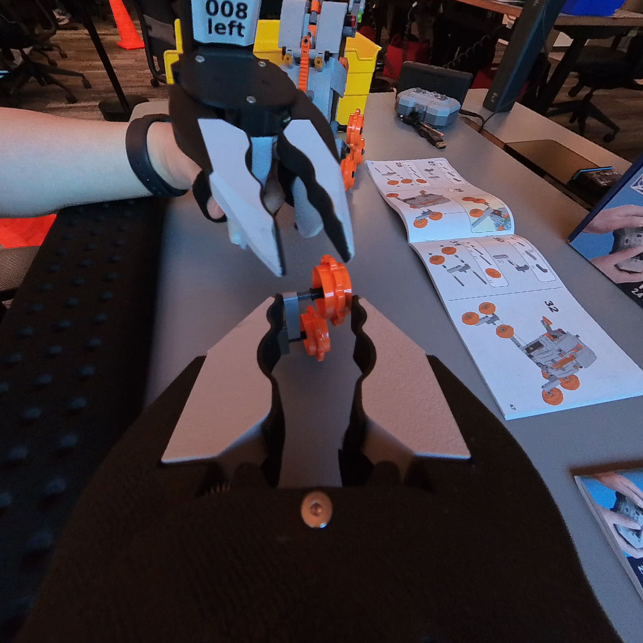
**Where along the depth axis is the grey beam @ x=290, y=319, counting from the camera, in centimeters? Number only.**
15.6

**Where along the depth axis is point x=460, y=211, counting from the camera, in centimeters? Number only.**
29.8

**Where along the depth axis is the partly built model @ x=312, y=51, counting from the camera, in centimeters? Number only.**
26.5

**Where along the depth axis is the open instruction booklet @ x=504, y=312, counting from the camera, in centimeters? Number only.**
23.5

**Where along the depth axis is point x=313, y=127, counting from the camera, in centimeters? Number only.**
17.9

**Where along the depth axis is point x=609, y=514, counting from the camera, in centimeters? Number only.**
14.9

